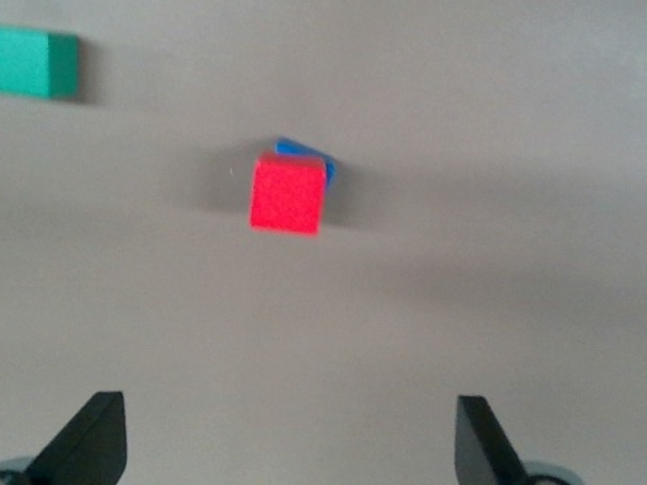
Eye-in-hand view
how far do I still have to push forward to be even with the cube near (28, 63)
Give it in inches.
About 10.7in.
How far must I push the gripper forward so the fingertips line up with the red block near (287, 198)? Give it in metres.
0.254m ahead.
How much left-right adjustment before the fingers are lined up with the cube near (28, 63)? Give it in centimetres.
21.4cm to the left to line up with the cube near (28, 63).
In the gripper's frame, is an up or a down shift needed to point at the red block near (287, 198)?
In gripper coordinates, the vertical direction toward the red block near (287, 198) is up.
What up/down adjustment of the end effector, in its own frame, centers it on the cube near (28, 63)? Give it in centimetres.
The up/down offset of the cube near (28, 63) from the tool axis, in the gripper's own frame, is 13.4cm up.
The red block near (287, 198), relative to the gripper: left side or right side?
Left, as far as I can tell.
